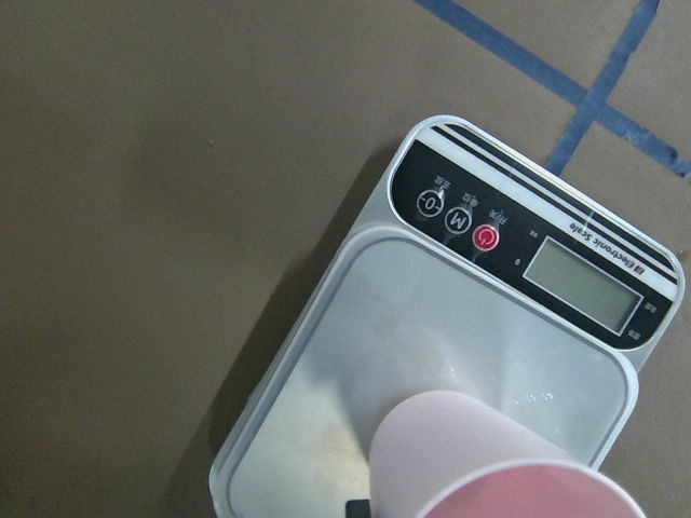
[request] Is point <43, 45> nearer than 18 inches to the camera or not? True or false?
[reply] True
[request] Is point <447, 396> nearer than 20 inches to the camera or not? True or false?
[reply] True
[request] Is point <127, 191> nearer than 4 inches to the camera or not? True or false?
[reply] False
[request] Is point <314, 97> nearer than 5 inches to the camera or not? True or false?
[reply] False
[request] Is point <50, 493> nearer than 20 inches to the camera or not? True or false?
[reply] True
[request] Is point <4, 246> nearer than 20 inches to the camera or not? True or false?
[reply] True
